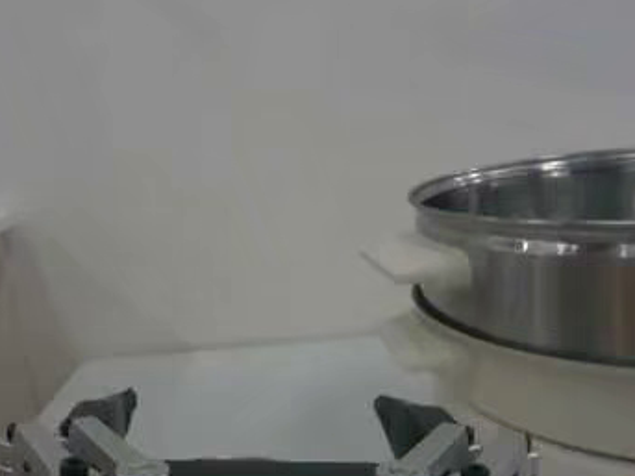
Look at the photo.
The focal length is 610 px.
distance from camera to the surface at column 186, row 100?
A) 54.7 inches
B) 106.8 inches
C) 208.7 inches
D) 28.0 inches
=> D) 28.0 inches
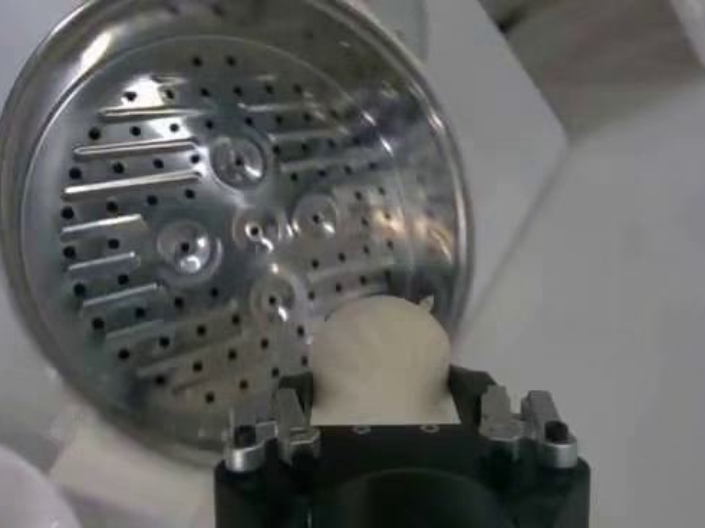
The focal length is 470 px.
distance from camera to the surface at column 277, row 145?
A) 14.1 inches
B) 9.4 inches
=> A) 14.1 inches
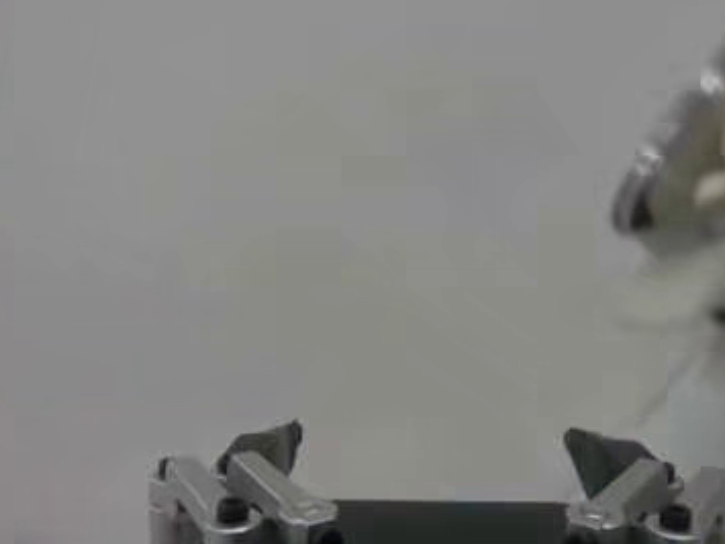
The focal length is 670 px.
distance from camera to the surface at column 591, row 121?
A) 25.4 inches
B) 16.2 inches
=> A) 25.4 inches
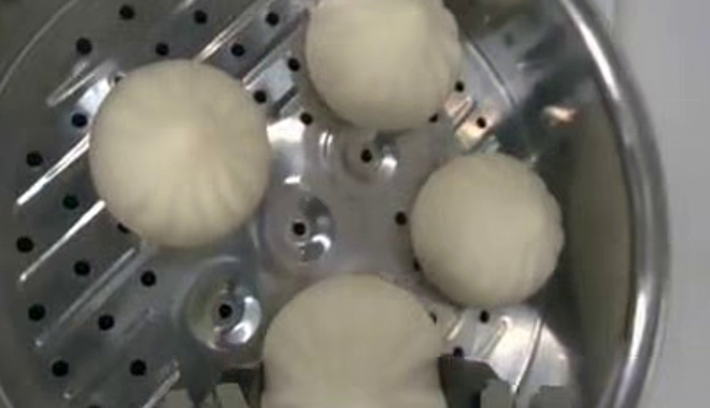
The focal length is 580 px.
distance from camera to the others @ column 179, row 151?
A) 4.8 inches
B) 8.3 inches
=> B) 8.3 inches
